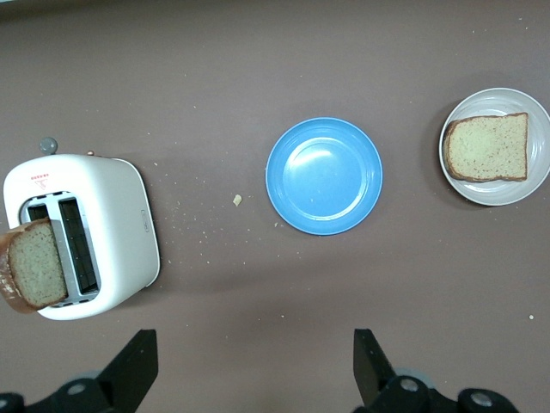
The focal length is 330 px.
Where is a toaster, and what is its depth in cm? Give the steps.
Location: (92, 197)
Edges: (63, 154), (102, 311)
Span in pixels = √((102 - 63)² + (311 - 154)²) = 162 px
Physical span ≈ 21.4 cm
Depth = focal length · physical span / span in pixels = 330 · 21.4 / 162 = 43.6 cm
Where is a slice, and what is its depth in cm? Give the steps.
Location: (484, 146)
Edges: (443, 147), (526, 147)
Span in pixels = 526 - 443 = 83 px
Physical span ≈ 14.2 cm
Depth = focal length · physical span / span in pixels = 330 · 14.2 / 83 = 56.5 cm
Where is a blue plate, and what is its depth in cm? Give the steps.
Location: (323, 171)
Edges: (265, 176), (381, 176)
Span in pixels = 381 - 265 = 116 px
Physical span ≈ 19.9 cm
Depth = focal length · physical span / span in pixels = 330 · 19.9 / 116 = 56.6 cm
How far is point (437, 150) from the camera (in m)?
0.59
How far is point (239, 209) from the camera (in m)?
0.59
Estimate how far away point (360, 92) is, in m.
0.58
